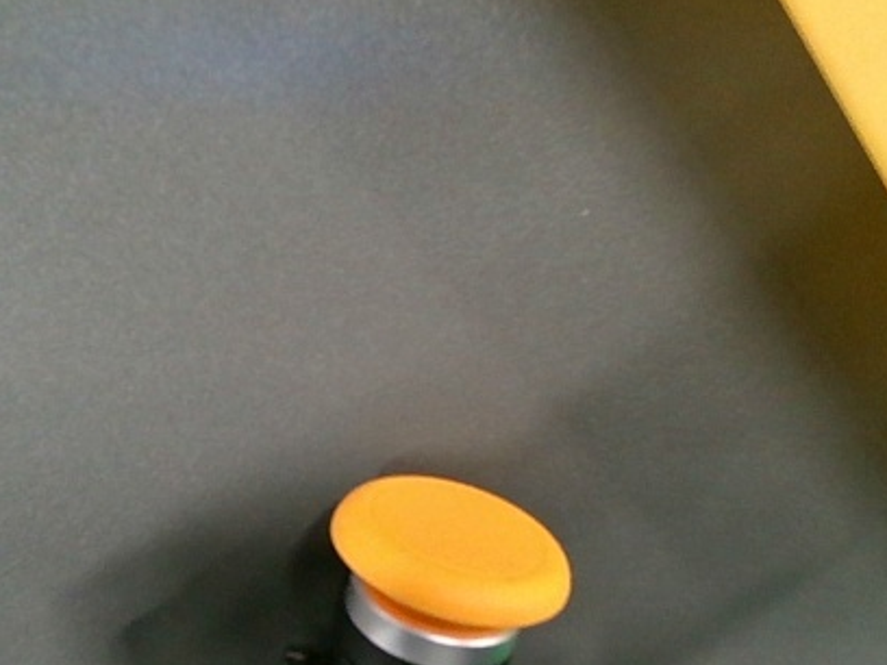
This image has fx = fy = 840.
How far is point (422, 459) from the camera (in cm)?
15.2
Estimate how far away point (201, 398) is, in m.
0.14
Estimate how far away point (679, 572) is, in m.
0.16
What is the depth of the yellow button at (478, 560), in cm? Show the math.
True size ≈ 3.9 cm
Endpoints: (334, 512), (567, 590)
Apparent size = √((567 − 334)² + (590 − 512)²) = 246 px
Distance from the camera = focal length × true size ÷ apparent size = 840 × 3.9 ÷ 246 = 13.3 cm
